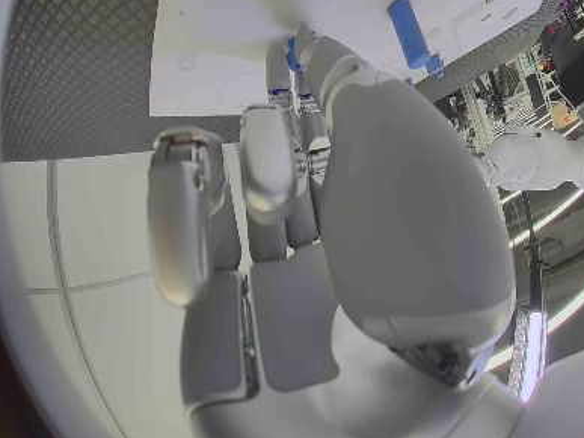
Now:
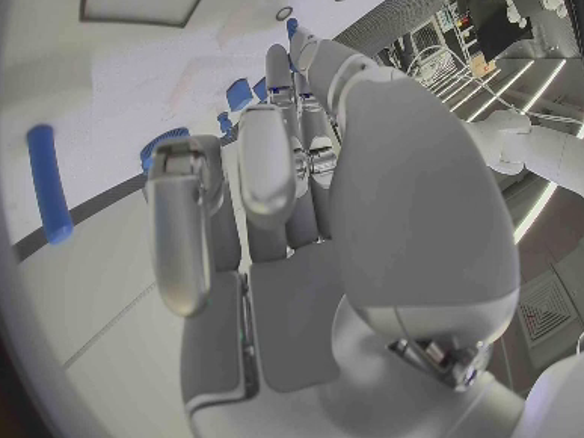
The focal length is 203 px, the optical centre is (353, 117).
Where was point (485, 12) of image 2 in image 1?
[568, 56]
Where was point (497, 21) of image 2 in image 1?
[580, 67]
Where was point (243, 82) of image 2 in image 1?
[437, 57]
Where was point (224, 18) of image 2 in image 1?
[470, 7]
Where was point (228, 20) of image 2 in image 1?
[470, 9]
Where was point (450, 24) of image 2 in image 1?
[532, 67]
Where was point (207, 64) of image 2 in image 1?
[440, 32]
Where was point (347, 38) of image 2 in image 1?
[481, 52]
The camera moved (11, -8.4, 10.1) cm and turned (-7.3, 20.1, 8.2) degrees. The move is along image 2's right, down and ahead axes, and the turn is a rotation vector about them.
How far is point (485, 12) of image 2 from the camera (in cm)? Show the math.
In image 1: (568, 56)
Lens distortion: too large to triangulate
Depth ≈ 212.3 cm
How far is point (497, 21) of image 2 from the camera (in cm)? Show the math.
In image 1: (580, 67)
Lens distortion: too large to triangulate
Depth ≈ 213.7 cm
